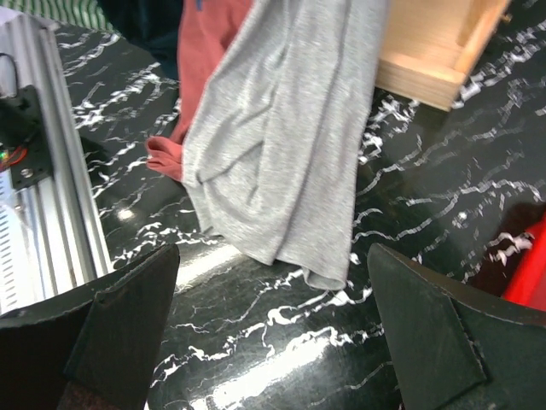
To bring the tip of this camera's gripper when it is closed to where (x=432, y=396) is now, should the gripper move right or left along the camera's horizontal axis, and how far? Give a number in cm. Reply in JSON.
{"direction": "right", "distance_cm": 4.5}

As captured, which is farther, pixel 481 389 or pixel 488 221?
pixel 488 221

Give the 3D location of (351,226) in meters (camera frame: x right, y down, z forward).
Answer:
(0.087, 0.021, 0.386)

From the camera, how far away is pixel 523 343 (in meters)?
0.057

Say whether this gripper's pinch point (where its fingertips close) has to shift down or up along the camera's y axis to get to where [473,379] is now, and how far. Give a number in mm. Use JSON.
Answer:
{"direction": "down", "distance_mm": 18}

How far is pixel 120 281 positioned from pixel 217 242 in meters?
0.331

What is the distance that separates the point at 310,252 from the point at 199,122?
0.666 feet

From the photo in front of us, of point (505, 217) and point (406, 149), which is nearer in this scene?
point (505, 217)

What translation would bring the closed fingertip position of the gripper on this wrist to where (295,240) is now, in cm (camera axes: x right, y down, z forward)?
(2.4, 1.7, 23.3)

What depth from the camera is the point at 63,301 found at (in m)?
0.085

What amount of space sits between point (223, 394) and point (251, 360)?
4.7cm

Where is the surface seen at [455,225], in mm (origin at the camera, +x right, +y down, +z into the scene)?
(201, 19, 372)

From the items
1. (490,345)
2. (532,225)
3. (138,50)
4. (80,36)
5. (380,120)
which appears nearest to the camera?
(490,345)

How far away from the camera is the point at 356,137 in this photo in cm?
41.0

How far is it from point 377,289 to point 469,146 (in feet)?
1.106

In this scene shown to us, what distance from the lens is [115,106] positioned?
0.542m

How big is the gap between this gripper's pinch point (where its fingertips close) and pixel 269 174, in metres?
0.242

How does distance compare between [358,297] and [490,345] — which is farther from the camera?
[358,297]

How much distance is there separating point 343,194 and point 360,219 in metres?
0.037

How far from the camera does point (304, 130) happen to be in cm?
39.5

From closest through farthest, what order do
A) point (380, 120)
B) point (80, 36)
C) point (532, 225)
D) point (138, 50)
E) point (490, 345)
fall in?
point (490, 345) < point (532, 225) < point (380, 120) < point (138, 50) < point (80, 36)

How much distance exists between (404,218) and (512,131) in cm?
16.6

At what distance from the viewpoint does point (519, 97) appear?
40.3 cm

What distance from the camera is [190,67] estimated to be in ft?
1.392

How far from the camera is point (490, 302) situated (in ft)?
0.268

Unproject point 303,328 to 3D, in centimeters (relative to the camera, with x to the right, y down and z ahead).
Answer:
(3.0, 13.3, 37.2)

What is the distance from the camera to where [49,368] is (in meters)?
0.065
